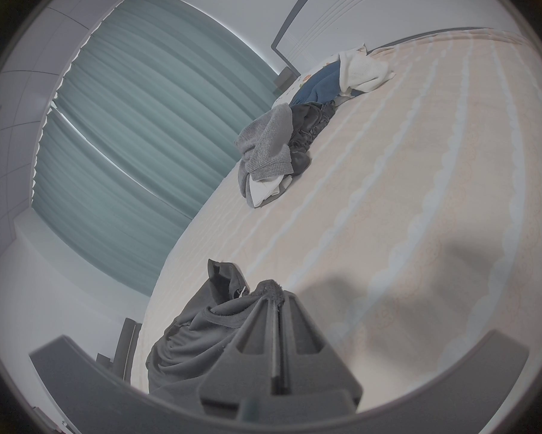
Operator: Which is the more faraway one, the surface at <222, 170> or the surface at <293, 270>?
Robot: the surface at <222, 170>
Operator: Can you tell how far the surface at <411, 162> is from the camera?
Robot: 125 mm
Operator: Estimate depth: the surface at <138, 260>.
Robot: 1602 mm
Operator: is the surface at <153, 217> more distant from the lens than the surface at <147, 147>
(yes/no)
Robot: yes
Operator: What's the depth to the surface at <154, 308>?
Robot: 642 mm
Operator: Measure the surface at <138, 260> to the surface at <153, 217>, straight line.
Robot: 725 mm
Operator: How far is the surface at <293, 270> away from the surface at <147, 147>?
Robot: 1708 mm
